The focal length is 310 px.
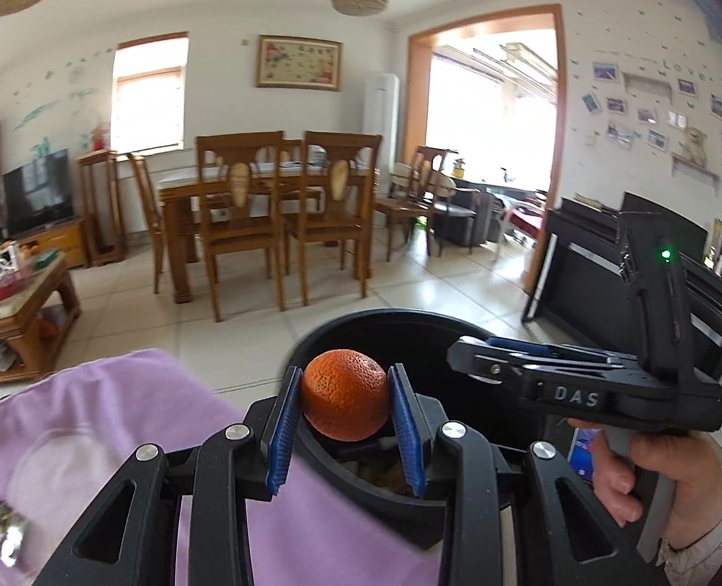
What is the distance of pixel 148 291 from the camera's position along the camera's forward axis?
1860mm

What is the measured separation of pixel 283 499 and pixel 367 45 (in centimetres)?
428.5

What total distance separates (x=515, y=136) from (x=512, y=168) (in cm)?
65.8

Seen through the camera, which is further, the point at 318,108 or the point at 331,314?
the point at 318,108

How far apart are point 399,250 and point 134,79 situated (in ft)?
11.491

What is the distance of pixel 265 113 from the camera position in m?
2.892

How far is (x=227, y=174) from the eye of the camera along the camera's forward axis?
132.5 centimetres

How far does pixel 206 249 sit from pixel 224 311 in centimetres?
42.7

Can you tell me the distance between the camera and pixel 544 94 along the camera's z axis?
3386mm

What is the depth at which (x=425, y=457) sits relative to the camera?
7.0cm

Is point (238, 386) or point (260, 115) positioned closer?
point (238, 386)

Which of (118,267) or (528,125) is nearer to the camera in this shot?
(118,267)

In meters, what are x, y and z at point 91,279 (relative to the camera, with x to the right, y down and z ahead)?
(-2.404, -0.145, 1.957)

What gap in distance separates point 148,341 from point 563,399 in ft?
5.929

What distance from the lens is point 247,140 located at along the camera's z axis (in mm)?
1241

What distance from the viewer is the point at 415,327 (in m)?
0.405

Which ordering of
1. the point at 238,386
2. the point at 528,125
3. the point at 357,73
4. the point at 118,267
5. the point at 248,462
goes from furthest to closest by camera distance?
the point at 528,125
the point at 357,73
the point at 118,267
the point at 238,386
the point at 248,462

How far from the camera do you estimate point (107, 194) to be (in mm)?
2086

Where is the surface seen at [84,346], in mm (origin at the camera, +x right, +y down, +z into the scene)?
(-1618, 308, 1227)

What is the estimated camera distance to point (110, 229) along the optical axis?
91.41 inches

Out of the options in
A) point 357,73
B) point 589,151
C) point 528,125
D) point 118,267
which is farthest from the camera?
point 528,125

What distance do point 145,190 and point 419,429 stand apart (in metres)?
2.171

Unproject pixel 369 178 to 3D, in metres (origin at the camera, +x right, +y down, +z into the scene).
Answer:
(0.054, -0.671, 1.712)
